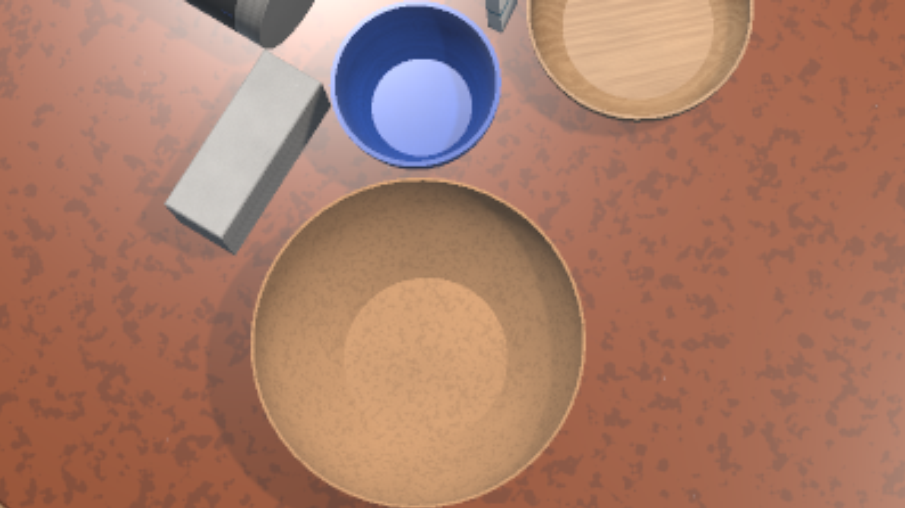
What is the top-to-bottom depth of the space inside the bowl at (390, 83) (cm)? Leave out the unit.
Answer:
4.0
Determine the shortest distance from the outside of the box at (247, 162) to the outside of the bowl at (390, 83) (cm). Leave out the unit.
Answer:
0.6
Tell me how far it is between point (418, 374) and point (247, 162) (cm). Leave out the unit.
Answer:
13.3
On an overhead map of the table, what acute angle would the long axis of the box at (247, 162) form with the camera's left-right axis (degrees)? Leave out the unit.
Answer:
58
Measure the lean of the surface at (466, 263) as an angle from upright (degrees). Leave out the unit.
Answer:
49
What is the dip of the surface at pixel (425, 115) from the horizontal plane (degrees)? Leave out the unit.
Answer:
0
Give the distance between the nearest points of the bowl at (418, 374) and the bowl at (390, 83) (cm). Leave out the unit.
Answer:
0.9
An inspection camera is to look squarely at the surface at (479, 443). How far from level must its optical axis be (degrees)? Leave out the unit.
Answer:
48
